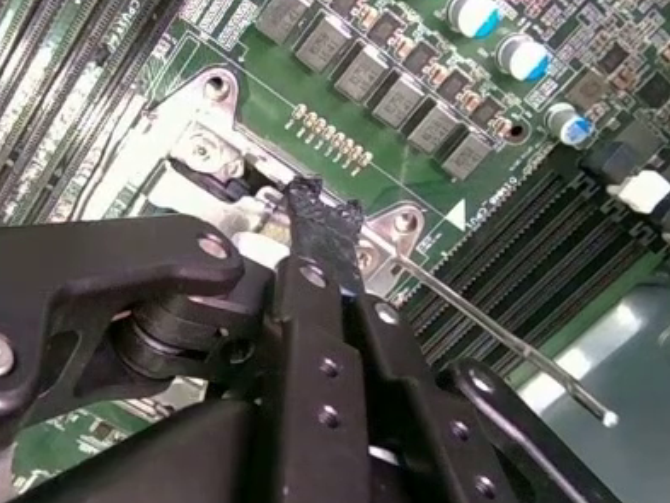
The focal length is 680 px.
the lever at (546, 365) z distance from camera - 7.4in
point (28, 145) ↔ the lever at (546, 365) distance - 5.6in
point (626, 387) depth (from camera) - 7.1in
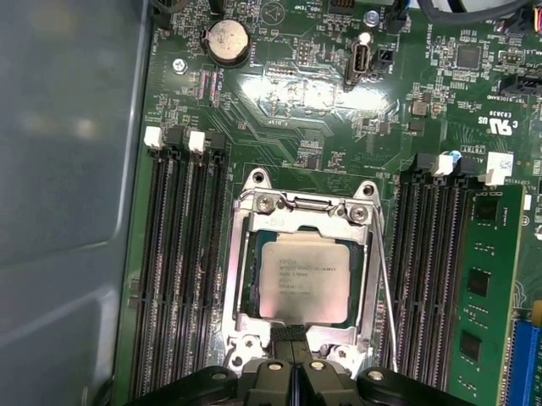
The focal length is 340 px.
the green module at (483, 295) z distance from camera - 5.9in
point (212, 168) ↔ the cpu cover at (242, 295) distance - 2.6in
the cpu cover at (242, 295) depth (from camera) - 6.6in
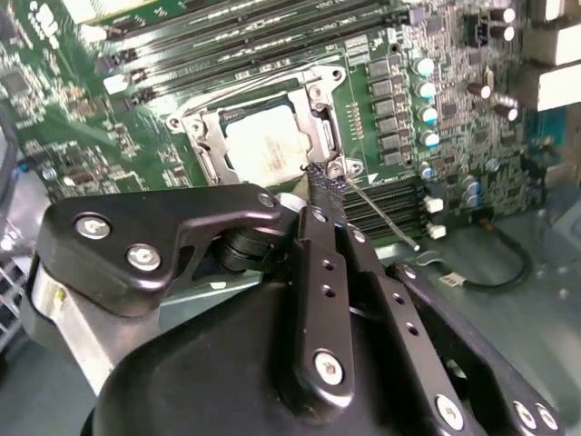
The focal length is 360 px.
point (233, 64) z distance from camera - 7.4in
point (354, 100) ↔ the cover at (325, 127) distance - 0.9in
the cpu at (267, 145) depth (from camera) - 8.0in
